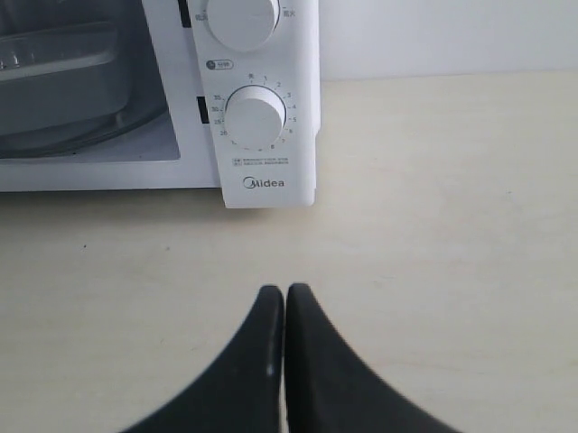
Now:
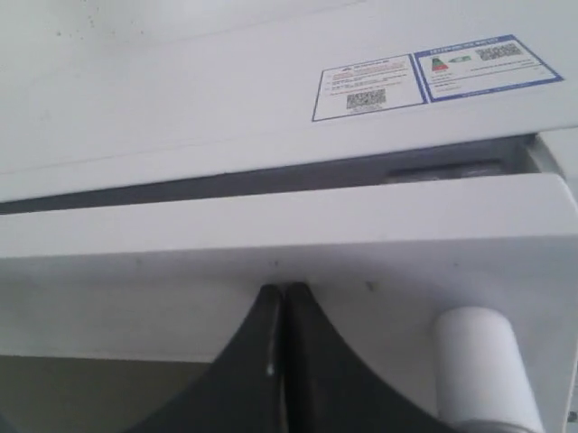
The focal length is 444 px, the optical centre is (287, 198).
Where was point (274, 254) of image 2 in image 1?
out of view
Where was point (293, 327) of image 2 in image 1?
on the gripper
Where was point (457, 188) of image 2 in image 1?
out of view
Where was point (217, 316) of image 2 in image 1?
out of view
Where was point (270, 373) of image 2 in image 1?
on the gripper
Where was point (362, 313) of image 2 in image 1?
out of view
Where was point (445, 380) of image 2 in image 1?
out of view
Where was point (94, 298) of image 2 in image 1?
out of view
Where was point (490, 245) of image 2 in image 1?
out of view
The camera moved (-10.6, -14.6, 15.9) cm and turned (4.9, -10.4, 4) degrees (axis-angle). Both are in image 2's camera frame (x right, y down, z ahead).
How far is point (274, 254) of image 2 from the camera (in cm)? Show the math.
Same point in image 1: out of view, so can't triangulate
Estimated depth ≈ 11.3 cm
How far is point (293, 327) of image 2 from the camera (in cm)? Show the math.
Same point in image 1: it moves with the camera, so can't triangulate
Estimated depth ≈ 9.4 cm
